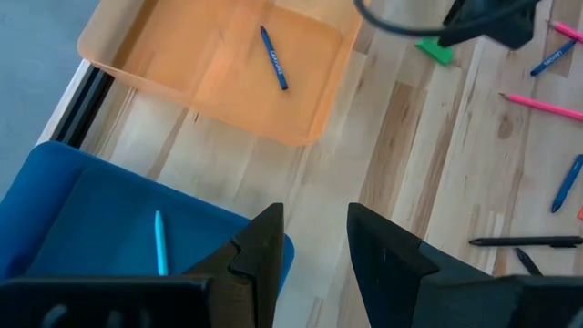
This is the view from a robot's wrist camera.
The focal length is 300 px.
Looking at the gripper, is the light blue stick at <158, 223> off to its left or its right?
left
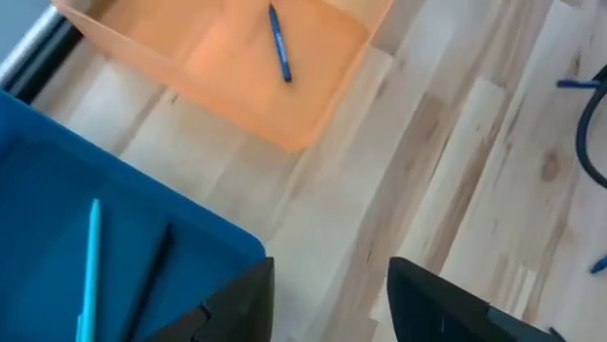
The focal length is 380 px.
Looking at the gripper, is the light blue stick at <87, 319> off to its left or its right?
left
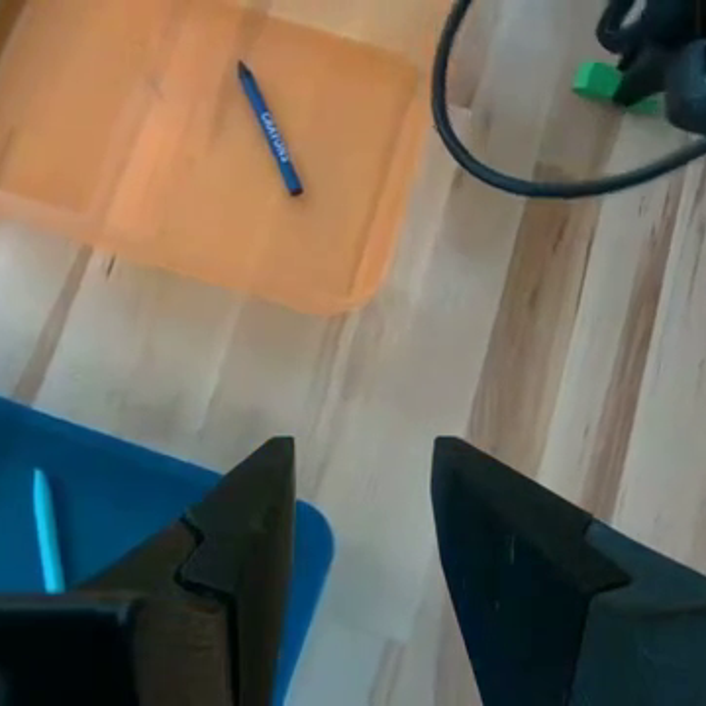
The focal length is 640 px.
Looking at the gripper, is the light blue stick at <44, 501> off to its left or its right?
left
